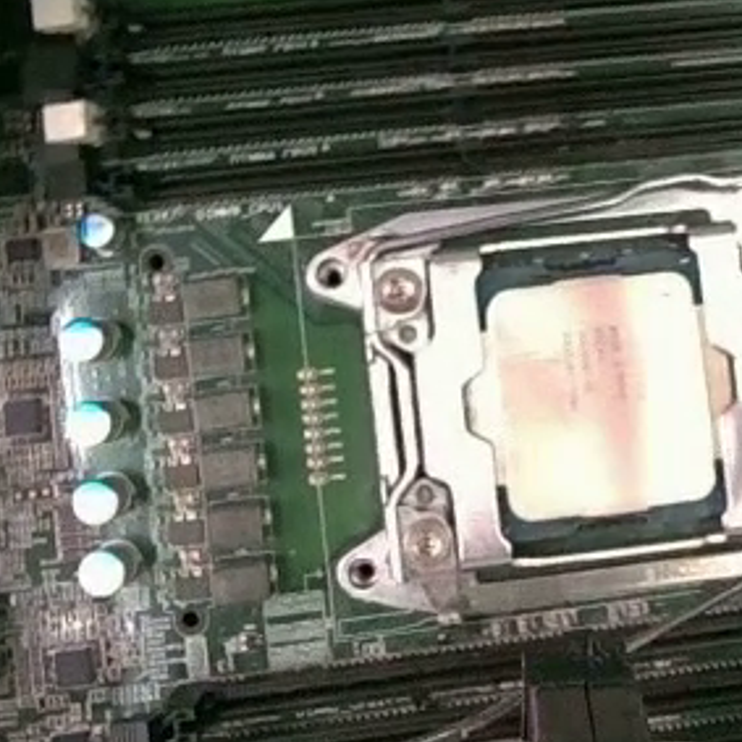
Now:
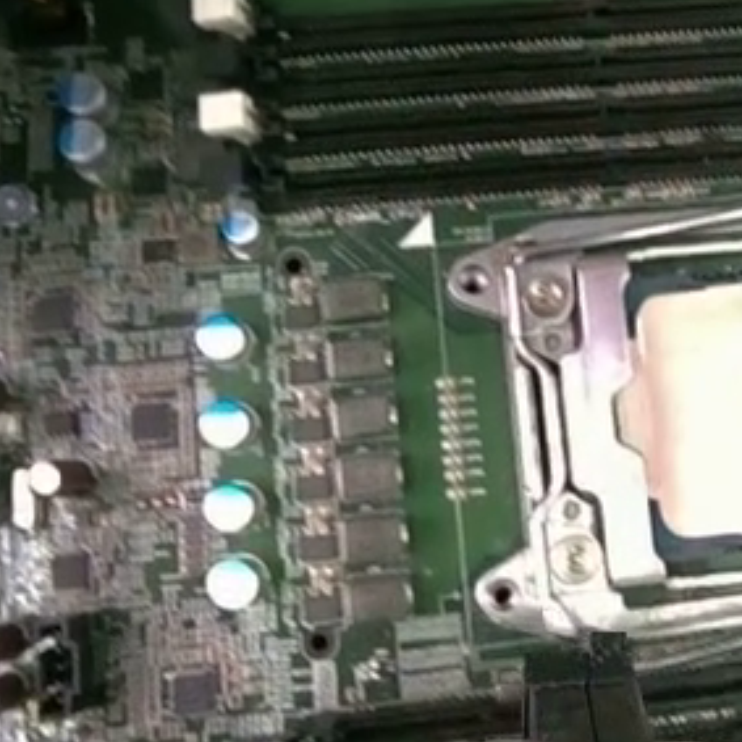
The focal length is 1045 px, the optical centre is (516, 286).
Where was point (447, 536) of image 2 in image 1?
[309, 519]
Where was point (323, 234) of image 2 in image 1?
[184, 230]
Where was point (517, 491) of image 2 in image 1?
[375, 477]
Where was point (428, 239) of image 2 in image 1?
[288, 233]
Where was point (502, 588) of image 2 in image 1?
[362, 567]
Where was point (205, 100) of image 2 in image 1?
[47, 111]
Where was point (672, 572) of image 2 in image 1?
[519, 552]
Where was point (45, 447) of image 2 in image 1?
out of view
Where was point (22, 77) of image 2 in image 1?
out of view
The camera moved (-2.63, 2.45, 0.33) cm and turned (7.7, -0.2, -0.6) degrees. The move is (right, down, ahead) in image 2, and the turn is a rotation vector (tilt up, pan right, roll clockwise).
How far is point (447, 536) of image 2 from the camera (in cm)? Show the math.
Match in image 1: (309, 519)
Lens distortion: small
Corrected for the turn = (309, 519) rotated by (-7.7, 0.2, 0.6) degrees = (301, 669)
Parallax in x = 301 - 447 = -146 px
Pixels from centre = 301 - 516 = -215 px
Depth = (focal length × move right - pixels from centre × move ahead) / parallax = (1045 × (-2.63) - (-215) × 0.33) / (-146) = (-2748.35 - (-70.95)) / (-146) = -2677.4 / (-146) = 18.3 cm
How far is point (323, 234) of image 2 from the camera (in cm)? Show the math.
Match in image 1: (184, 230)
Lens distortion: small
Corrected for the turn = (184, 230) rotated by (-7.7, 0.2, 0.6) degrees = (187, 367)
Parallax in x = 187 - 323 = -136 px
Pixels from centre = 187 - 516 = -329 px
Depth = (focal length × move right - pixels from centre × move ahead) / parallax = (1045 × (-2.63) - (-329) × 0.33) / (-136) = (-2748.35 - (-108.57)) / (-136) = -2639.78 / (-136) = 19.4 cm
